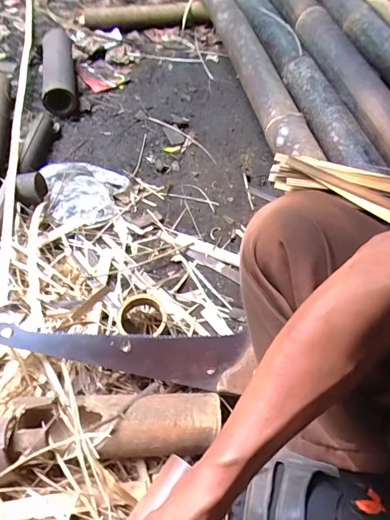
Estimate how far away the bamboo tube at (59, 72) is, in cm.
111.4
